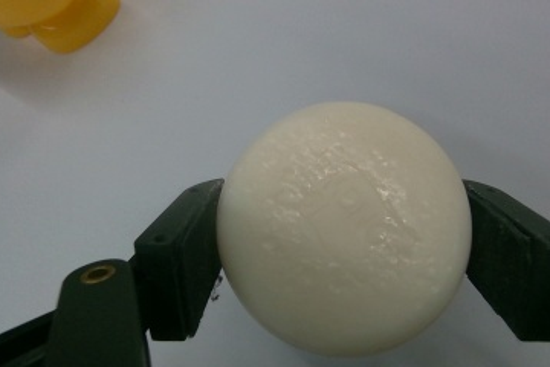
Can the hand, opened 0.031 m, get around the cream-white ball? Answer: no
the depth at the cream-white ball (metres)? Just the number. Answer: 0.077
